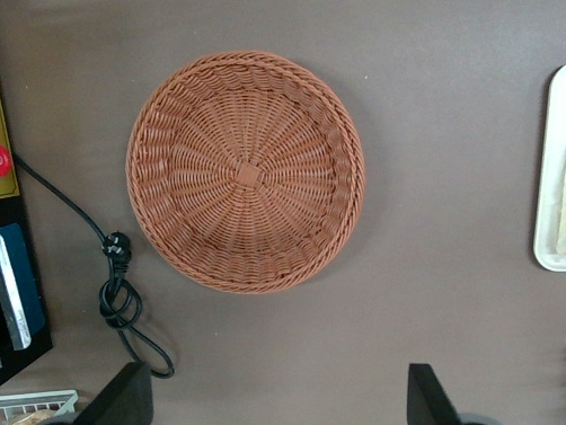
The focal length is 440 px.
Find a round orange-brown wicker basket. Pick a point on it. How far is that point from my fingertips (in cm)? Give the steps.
Where the fingertips would meet: pixel (282, 370), depth ≈ 16.3 cm
Round orange-brown wicker basket: pixel (246, 165), depth ≈ 56.7 cm
Forward = object depth − fingertip depth = 56.7 − 16.3 = 40.4 cm
Right of the fingertips ≈ -7.7 cm
Down from the fingertips ≈ -13.7 cm
Total distance = √(forward² + right² + down²) = √(40.4² + (-7.7)² + (-13.7)²) = 43.3 cm
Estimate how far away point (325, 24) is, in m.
0.537
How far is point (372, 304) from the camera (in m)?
0.612
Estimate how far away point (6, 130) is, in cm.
57.3
